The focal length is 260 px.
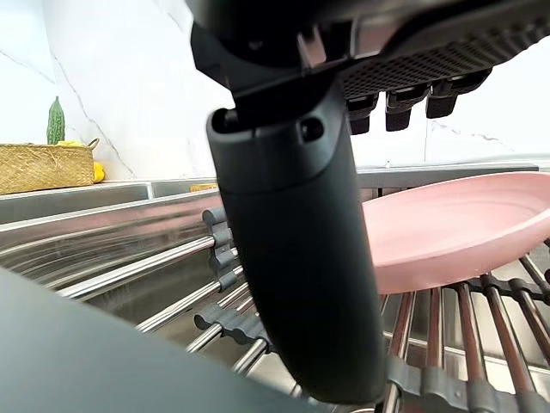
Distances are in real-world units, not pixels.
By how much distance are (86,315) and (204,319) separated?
9.1cm

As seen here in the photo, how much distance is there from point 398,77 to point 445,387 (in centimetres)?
9.4

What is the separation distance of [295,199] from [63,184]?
2.483ft

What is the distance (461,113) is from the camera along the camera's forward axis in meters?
0.40

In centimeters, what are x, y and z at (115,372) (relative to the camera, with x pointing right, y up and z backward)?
(-3.3, -3.2, -5.1)

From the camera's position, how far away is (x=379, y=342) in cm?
6.3

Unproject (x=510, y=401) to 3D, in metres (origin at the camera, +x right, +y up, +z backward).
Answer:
(0.073, -0.061, -0.080)

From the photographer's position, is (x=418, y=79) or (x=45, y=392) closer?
(x=45, y=392)

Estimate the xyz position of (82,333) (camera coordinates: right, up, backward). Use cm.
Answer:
(-4.5, -2.8, -5.8)

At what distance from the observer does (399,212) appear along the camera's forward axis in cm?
27.4

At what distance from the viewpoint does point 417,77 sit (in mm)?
68

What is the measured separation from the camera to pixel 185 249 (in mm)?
226

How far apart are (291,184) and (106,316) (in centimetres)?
6.0

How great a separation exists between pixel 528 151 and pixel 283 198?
0.49 metres

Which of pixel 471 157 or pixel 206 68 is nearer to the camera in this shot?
pixel 206 68

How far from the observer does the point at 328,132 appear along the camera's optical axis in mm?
47

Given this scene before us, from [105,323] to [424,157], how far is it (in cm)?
47.6

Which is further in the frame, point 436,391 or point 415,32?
point 436,391

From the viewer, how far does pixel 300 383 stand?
0.06m

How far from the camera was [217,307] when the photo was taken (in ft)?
0.53

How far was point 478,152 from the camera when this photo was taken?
15.84 inches

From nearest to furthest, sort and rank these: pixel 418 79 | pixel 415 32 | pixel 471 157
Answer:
pixel 415 32 < pixel 418 79 < pixel 471 157

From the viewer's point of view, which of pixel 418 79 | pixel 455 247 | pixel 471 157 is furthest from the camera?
pixel 471 157
